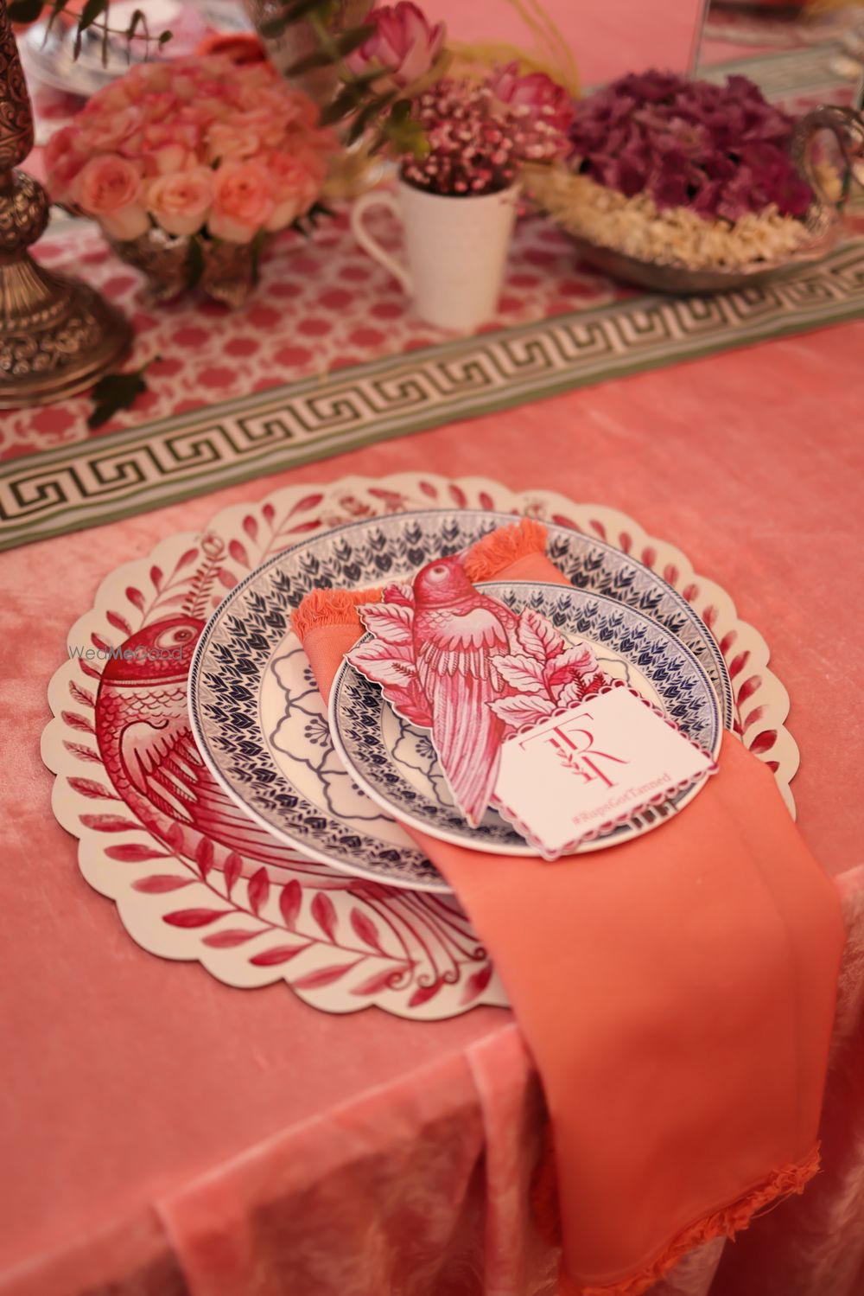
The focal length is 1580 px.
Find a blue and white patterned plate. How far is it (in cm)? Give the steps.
Pixel: (287, 700)
Endpoints: (205, 758), (620, 552)
Size in pixels = sqrt((620 - 205)^2 + (758 - 552)^2) = 463 px
True size ≈ 24.1 cm
Distance = focal length * true size / size in pixels = 1580 * 24.1 / 463 = 82.2 cm
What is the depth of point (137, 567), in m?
0.935
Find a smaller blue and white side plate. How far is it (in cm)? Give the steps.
Pixel: (579, 620)
Endpoints: (350, 771), (695, 662)
Size in pixels = sqrt((695 - 350)^2 + (771 - 662)^2) = 362 px
True size ≈ 17.9 cm
Distance = focal length * true size / size in pixels = 1580 * 17.9 / 362 = 78.1 cm
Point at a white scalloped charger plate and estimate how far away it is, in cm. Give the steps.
Pixel: (301, 893)
Endpoints: (88, 877), (710, 582)
Size in pixels = sqrt((710 - 88)^2 + (877 - 582)^2) = 688 px
True size ≈ 33.3 cm
Distance = focal length * true size / size in pixels = 1580 * 33.3 / 688 = 76.5 cm
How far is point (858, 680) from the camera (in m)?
0.864
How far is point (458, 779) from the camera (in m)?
0.737
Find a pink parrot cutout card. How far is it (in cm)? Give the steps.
Pixel: (519, 713)
Endpoints: (365, 604), (659, 804)
Size in pixels = sqrt((659 - 365)^2 + (804 - 604)^2) = 356 px
True size ≈ 17.2 cm
Distance = focal length * true size / size in pixels = 1580 * 17.2 / 356 = 76.3 cm
